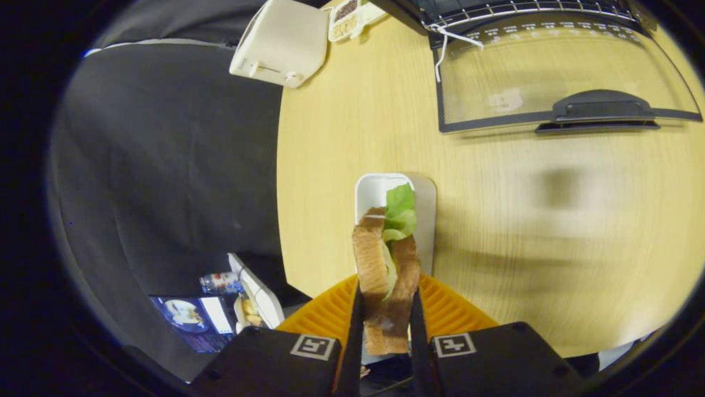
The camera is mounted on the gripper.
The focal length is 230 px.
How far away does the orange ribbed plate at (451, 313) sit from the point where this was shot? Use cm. Maybe 8.6 centimeters.
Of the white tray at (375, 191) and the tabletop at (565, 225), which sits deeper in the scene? The white tray, by depth.
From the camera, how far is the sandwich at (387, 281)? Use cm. Roughly 11.3 centimeters.
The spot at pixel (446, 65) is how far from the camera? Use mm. Around 187 millimeters.
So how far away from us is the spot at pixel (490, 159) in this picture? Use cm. Around 17.9 centimeters.
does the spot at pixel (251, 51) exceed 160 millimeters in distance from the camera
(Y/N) Y
